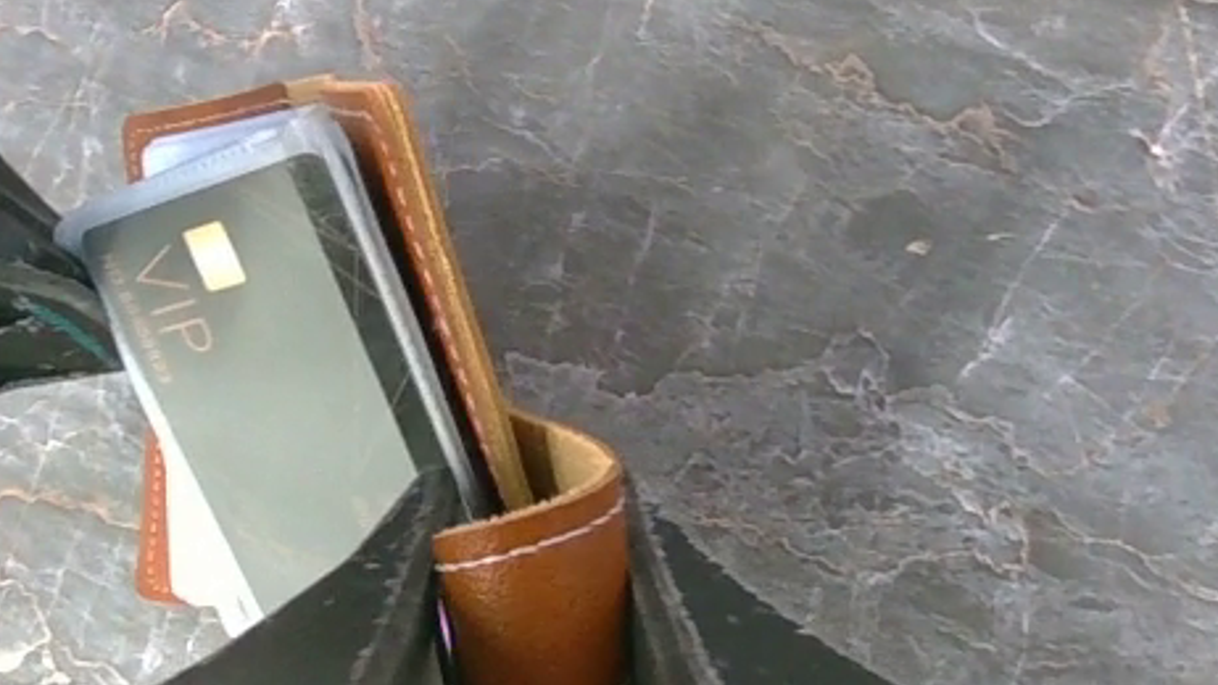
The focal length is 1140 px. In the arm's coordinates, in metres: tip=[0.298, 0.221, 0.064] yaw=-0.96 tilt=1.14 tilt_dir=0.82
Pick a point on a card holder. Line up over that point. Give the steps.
Card holder: pixel (531, 562)
Going straight down, the gripper lands at: (668, 518)
Gap right in the picture ≈ 0.016 m (as if seen from straight overhead; perspective puts the point's pixel left of the landing spot)
Gap up in the picture ≈ -0.010 m
Picture right, in the arm's axes = (cos(yaw), sin(yaw)) = (cos(-0.96), sin(-0.96)) = (0.574, -0.819)
Picture up, in the arm's axes = (-sin(yaw), cos(yaw)) = (0.819, 0.574)
Move = gap right × picture right + gap up × picture up = 0.016 × (0.574, -0.819) + (-0.010) × (0.819, 0.574) = (0.001, -0.019) m
Target = tip + move = (0.298, 0.221) + (0.001, -0.019) = (0.299, 0.202) m
Distance to move = √(0.001² + (-0.019)²) = 0.019 m
Lined up to begin with (within 0.02 m)? 0.019 < 0.02, so yes
